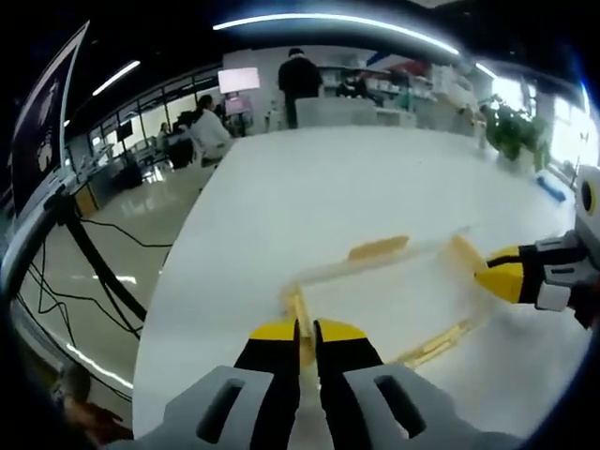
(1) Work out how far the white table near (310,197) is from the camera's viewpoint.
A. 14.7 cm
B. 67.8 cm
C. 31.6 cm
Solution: C. 31.6 cm
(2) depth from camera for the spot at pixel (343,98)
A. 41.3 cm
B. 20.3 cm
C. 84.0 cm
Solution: C. 84.0 cm
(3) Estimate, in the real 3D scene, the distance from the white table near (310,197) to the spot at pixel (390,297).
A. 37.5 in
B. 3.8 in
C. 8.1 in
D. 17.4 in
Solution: C. 8.1 in
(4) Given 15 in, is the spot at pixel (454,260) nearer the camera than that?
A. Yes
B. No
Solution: A. Yes
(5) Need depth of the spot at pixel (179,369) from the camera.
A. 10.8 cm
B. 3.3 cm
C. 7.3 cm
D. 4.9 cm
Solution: A. 10.8 cm
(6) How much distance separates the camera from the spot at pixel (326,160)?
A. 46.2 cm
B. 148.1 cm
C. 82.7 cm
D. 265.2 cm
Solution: A. 46.2 cm
